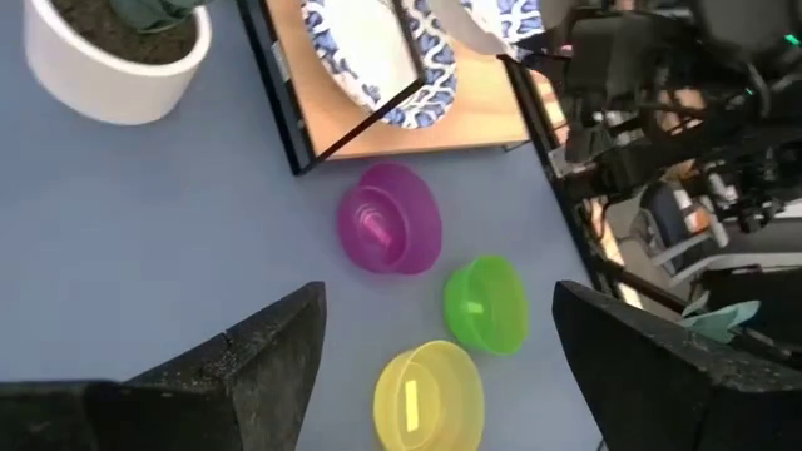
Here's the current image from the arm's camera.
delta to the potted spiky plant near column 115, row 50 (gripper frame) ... 19 centimetres to the left, then 7 centimetres up, then 17 centimetres forward
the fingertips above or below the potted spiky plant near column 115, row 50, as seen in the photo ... below
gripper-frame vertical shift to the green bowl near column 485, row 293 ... 20 centimetres down
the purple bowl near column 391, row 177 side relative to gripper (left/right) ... left
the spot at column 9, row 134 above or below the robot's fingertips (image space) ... above
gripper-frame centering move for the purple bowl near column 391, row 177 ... 3 centimetres to the left, then 4 centimetres down
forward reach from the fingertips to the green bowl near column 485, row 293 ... 37 centimetres
